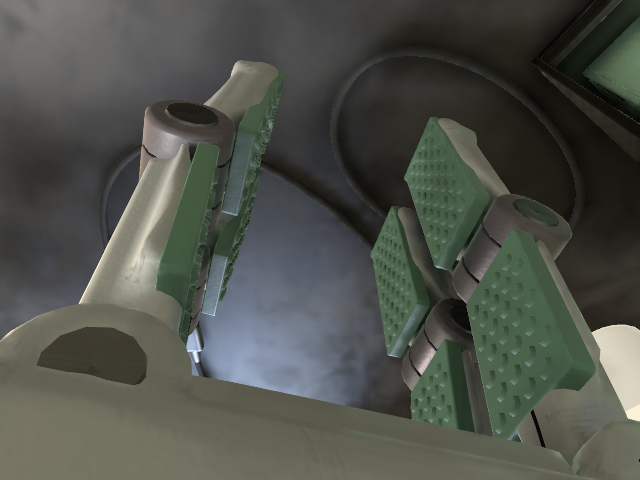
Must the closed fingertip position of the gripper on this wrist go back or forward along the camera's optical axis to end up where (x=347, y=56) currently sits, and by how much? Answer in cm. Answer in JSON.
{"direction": "forward", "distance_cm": 5.9}

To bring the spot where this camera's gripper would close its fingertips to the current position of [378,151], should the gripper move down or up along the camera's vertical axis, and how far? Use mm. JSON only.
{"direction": "up", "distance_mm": 29}

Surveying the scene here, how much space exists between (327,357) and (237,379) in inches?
2.39

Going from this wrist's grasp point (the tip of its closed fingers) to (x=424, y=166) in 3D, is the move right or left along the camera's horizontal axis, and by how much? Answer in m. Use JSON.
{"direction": "right", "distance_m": 0.025}

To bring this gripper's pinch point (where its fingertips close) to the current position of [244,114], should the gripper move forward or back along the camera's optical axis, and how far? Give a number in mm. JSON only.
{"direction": "back", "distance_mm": 31}

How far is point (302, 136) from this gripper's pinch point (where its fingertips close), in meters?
0.09

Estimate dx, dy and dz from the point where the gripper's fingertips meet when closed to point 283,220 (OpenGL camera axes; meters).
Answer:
(-0.021, -0.001, -0.103)

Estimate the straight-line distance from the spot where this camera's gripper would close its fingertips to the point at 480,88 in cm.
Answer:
10.4

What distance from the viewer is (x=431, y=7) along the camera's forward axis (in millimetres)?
177

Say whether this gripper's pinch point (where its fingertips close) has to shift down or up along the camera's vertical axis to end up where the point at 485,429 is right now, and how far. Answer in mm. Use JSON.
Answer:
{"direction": "down", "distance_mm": 45}

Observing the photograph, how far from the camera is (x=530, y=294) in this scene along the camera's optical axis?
7.2 cm

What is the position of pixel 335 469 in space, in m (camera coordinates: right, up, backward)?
(0.001, -0.017, -0.035)

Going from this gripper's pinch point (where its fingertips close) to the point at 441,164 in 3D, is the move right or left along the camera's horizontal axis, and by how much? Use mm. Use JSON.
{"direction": "right", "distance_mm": 27}

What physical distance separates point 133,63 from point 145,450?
0.631 feet

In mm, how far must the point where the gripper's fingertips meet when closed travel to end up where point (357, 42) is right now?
88

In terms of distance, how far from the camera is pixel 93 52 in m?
0.19

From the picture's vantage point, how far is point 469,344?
10.3 cm

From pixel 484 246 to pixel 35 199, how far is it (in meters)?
0.22

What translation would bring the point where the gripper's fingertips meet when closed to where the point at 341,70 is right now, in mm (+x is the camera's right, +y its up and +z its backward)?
(5, 58, -62)

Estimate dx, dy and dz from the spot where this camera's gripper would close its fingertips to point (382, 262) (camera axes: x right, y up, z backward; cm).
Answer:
(1.6, -1.8, -1.6)
